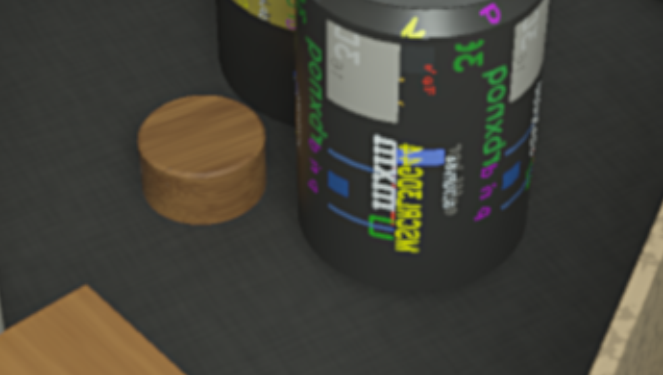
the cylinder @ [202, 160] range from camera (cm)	52.6
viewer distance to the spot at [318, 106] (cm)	47.8
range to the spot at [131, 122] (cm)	57.2
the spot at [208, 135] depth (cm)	53.4
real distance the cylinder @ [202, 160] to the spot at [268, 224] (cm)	2.9
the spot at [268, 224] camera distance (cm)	53.6
